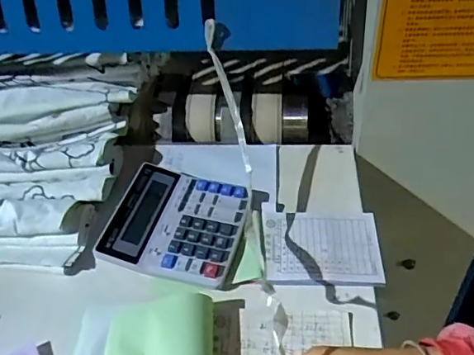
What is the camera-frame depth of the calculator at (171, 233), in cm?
61.2
